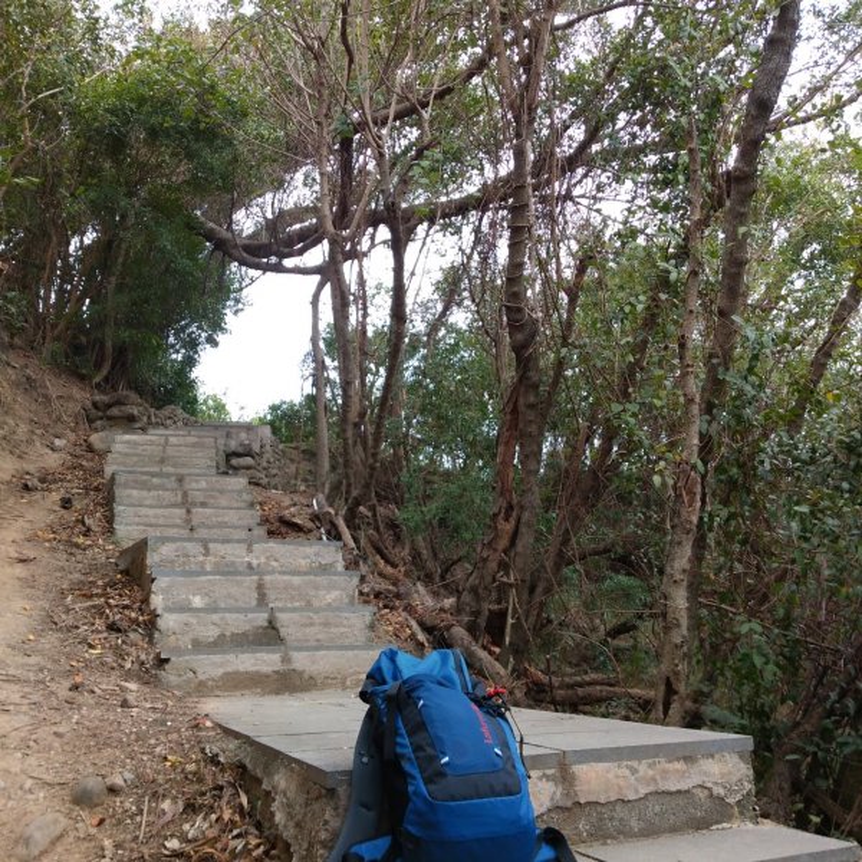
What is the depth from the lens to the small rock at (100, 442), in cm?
957.0
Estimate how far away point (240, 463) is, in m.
9.648
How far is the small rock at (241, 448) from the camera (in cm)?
980.5
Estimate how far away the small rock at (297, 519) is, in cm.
738.7
